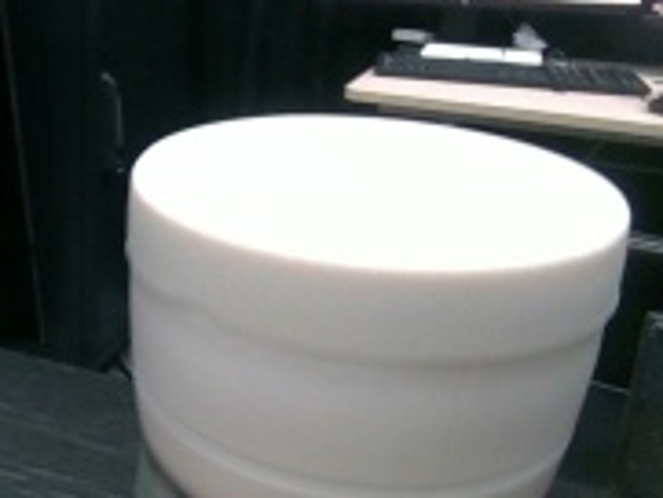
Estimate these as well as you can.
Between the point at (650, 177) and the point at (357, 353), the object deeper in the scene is the point at (650, 177).
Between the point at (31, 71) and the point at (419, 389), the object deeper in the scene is the point at (31, 71).
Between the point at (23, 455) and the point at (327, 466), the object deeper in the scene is the point at (23, 455).
